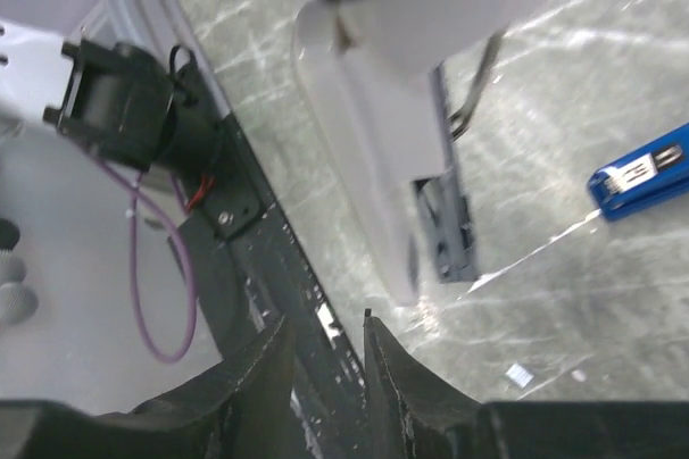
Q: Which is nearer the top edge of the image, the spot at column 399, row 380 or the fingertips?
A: The fingertips are nearer the top of the image than the spot at column 399, row 380.
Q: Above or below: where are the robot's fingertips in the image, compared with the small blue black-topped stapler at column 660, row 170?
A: The robot's fingertips appear below the small blue black-topped stapler at column 660, row 170 in the image.
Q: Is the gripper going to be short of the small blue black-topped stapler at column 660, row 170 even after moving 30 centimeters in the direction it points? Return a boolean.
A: False
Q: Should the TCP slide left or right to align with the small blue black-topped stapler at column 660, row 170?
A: Looks like right.
